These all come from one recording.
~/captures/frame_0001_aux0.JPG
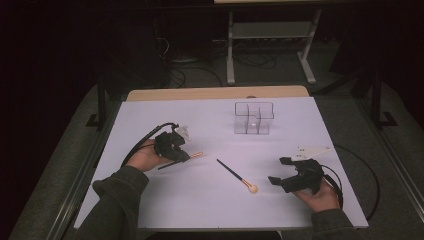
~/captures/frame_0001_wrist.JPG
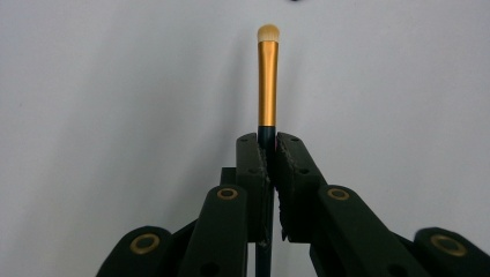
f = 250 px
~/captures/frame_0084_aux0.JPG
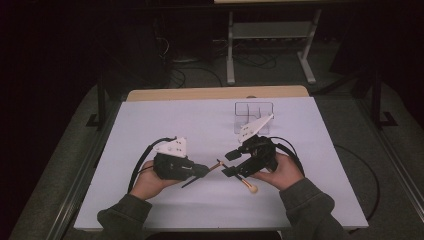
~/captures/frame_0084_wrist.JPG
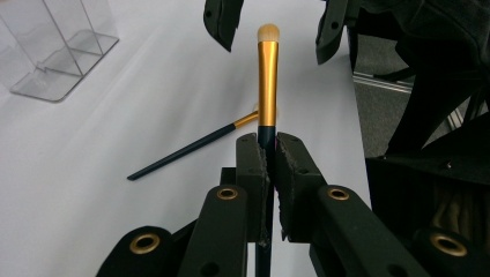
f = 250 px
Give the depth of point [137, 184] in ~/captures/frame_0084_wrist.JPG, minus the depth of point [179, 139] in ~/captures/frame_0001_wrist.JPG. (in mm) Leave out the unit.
73
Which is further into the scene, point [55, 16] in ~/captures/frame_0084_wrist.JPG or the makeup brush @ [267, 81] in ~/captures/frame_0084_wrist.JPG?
point [55, 16] in ~/captures/frame_0084_wrist.JPG
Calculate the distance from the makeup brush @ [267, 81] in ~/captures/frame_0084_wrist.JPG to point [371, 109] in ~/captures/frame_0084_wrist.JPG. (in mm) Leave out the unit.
1268
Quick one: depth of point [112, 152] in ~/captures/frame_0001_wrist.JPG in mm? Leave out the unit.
139
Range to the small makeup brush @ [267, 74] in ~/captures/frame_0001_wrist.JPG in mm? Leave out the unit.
94
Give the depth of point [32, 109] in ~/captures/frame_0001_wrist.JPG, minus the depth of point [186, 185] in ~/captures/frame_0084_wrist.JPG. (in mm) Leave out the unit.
-74
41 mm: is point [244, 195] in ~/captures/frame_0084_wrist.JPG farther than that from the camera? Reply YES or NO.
YES
